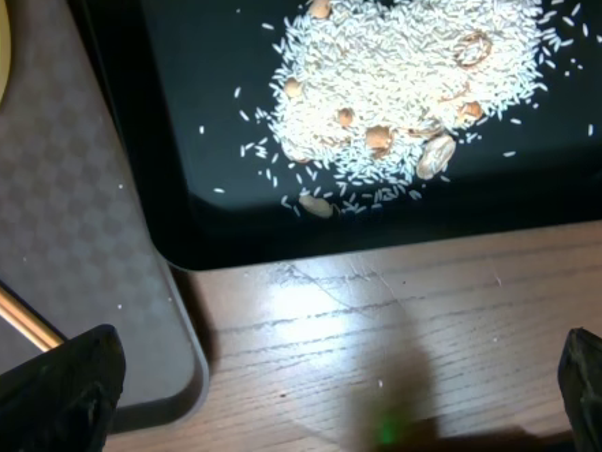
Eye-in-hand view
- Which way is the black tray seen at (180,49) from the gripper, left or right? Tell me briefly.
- Confirmed: left.
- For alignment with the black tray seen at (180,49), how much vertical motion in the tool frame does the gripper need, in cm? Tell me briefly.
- Offset is 4.7 centimeters up.
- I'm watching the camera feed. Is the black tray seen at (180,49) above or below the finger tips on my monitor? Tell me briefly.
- The black tray seen at (180,49) appears above the finger tips in the camera image.
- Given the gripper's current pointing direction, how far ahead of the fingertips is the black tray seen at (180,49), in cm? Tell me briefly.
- 19.0 centimeters ahead.
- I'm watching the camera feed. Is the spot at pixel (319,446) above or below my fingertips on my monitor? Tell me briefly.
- In the frame, the spot at pixel (319,446) is below the fingertips.
